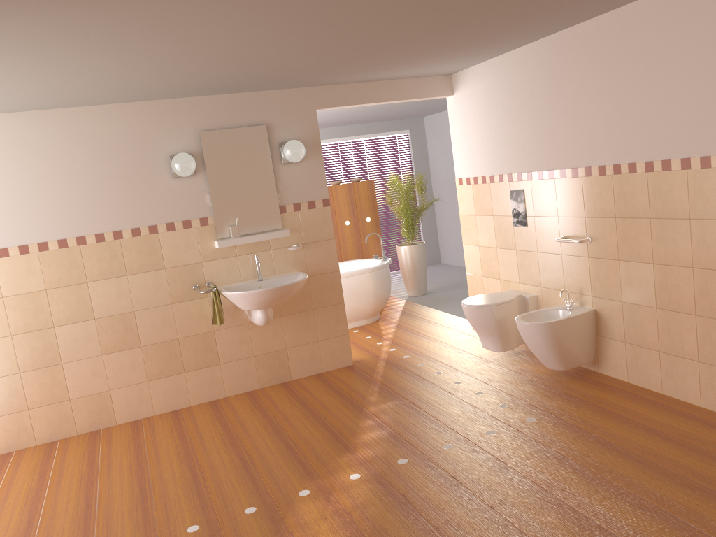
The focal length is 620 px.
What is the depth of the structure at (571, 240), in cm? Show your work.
Edge pixels: (555, 239), (591, 240)
Actual size ≈ 24.2 cm
Size in the image = √((591 − 555)² + (240 − 239)²) = 36 px
Depth = focal length × actual size / size in the image = 620 × 24.2 / 36 = 416.8 cm
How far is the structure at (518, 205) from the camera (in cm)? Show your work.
Edge pixels: (516, 190), (520, 226)
Actual size ≈ 27.7 cm
Size in the image = √((520 − 516)² + (226 − 190)²) = 36 px
Depth = focal length × actual size / size in the image = 620 × 27.7 / 36 = 477.1 cm
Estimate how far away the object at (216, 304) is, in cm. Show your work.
Edge pixels: (214, 285), (218, 325)
Actual size ≈ 29.4 cm
Size in the image = √((218 − 214)² + (325 − 285)²) = 40 px
Depth = focal length × actual size / size in the image = 620 × 29.4 / 40 = 455.7 cm
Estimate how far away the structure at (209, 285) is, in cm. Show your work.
Edge pixels: (193, 289), (216, 287)
Actual size ≈ 17.0 cm
Size in the image = √((216 − 193)² + (289 − 287)²) = 23 px
Depth = focal length × actual size / size in the image = 620 × 17.0 / 23 = 458.3 cm
